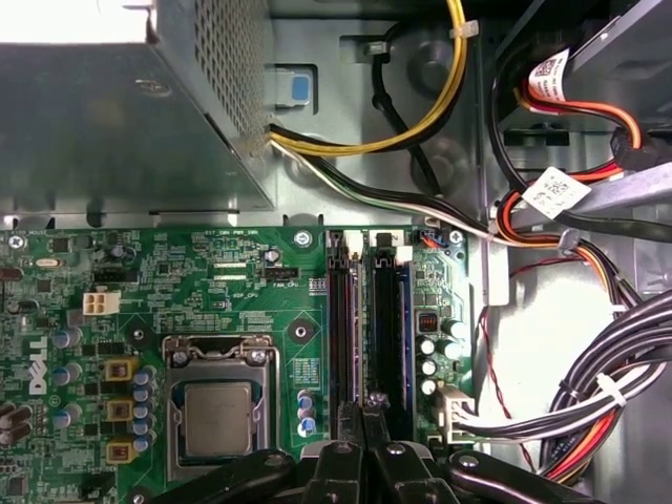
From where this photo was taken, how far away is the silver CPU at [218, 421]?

About 18.6 centimeters.

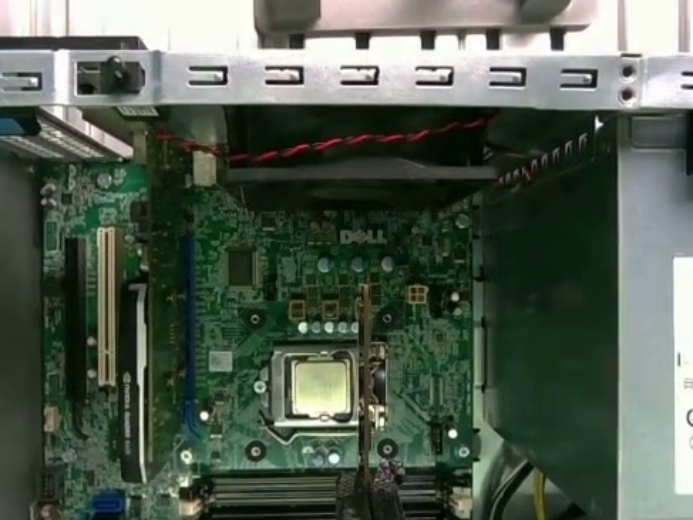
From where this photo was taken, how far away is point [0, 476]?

About 27.2 centimeters.

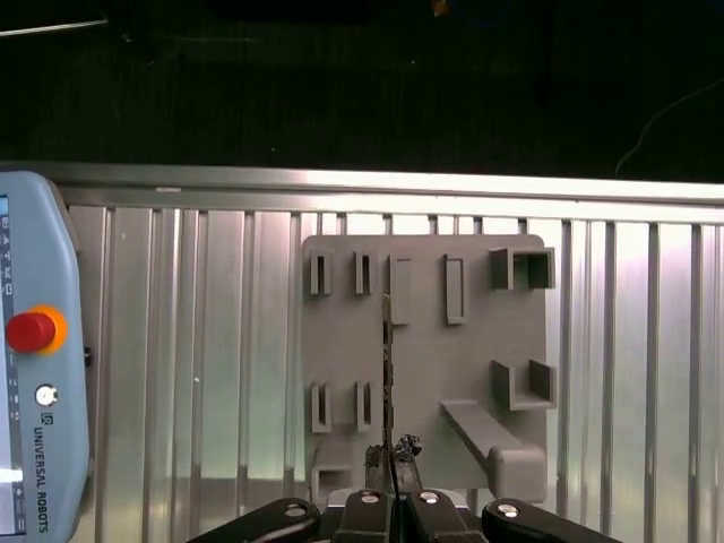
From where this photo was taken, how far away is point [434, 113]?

About 117.8 centimeters.

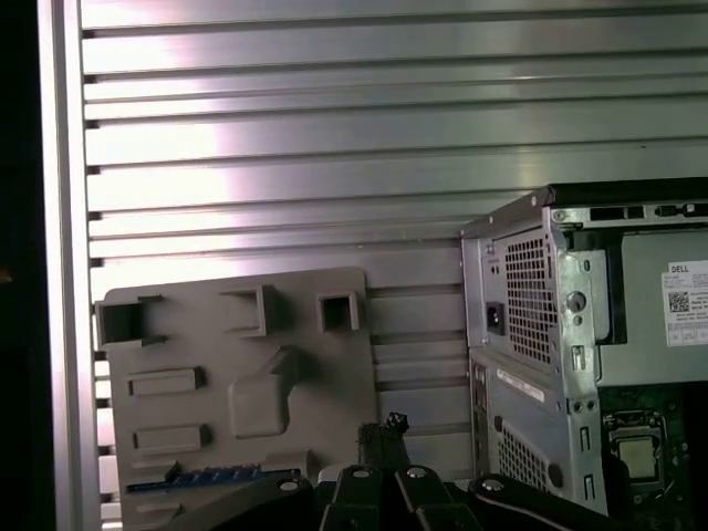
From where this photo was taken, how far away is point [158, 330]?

About 36.3 centimeters.

